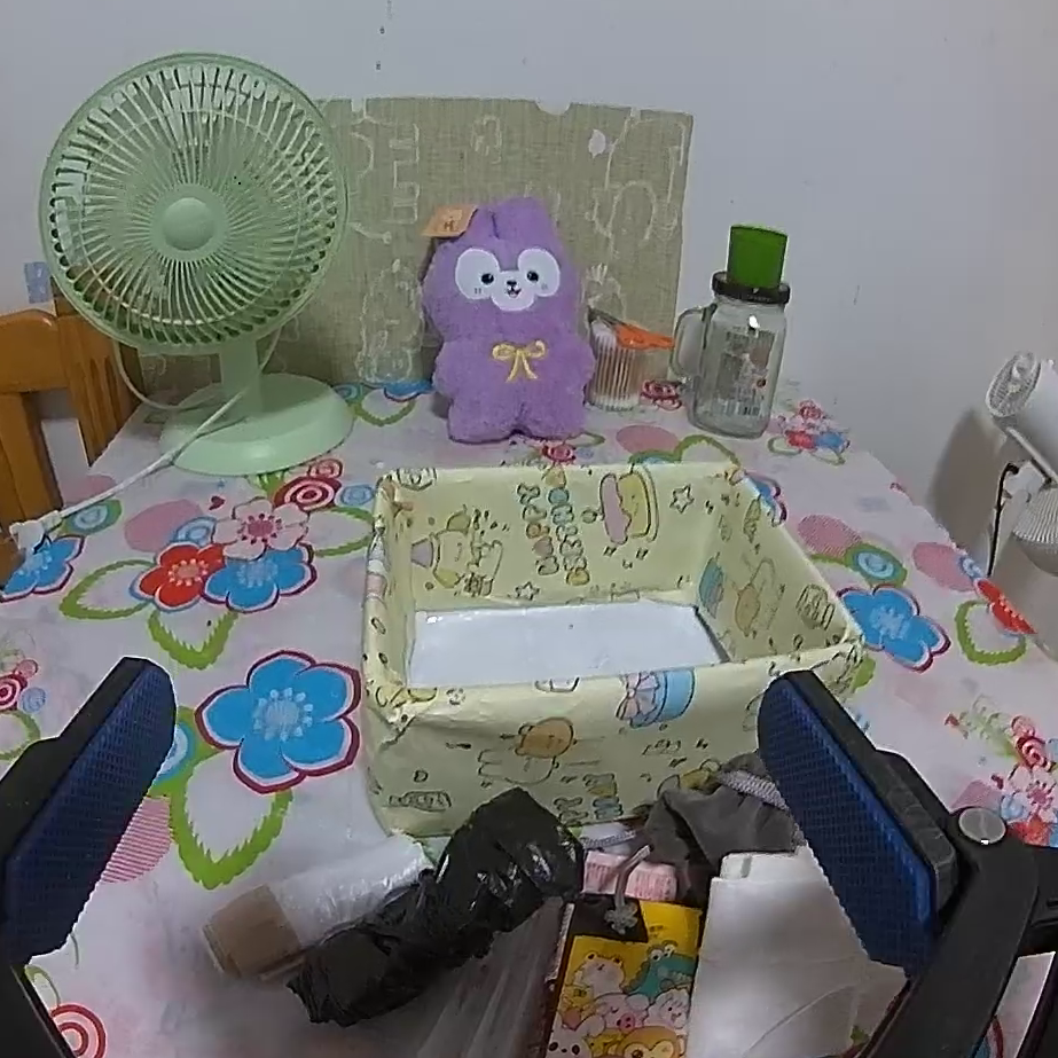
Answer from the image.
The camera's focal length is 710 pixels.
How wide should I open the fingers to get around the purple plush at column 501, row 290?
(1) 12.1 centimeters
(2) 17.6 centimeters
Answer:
(1) 12.1 centimeters
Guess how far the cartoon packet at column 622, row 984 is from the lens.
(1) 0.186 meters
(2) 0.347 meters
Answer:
(1) 0.186 meters
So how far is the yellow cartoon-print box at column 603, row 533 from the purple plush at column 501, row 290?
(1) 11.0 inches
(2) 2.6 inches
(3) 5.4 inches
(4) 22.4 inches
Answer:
(1) 11.0 inches
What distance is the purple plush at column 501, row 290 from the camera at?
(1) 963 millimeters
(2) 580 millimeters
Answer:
(2) 580 millimeters
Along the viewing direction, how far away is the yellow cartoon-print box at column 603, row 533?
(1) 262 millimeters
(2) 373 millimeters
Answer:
(2) 373 millimeters
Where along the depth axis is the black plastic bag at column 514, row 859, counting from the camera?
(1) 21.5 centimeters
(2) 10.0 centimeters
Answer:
(1) 21.5 centimeters
